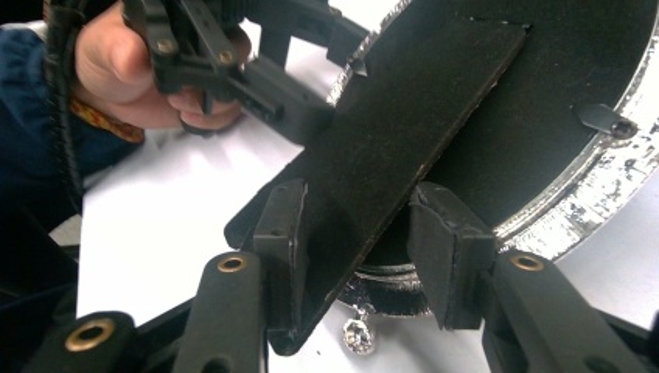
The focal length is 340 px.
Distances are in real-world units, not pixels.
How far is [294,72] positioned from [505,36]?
0.588ft

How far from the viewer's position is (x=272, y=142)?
213 millimetres

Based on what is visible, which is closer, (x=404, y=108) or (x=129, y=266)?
(x=404, y=108)

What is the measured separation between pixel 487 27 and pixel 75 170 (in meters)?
0.29

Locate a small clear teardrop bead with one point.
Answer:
(356, 333)

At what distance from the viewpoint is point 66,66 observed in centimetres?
21.4

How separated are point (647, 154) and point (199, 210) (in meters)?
0.19

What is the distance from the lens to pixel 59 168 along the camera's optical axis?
0.26 meters

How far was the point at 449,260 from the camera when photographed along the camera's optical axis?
0.07m

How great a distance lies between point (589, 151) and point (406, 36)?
100 mm

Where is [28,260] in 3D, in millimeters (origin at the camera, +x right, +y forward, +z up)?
(-300, 335, -74)

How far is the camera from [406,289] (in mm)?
91

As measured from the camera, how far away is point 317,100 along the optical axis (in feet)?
0.48

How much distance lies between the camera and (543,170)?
0.08m

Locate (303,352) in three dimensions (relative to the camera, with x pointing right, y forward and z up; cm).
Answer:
(-0.9, 12.7, -6.3)

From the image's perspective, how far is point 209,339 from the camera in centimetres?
5.0
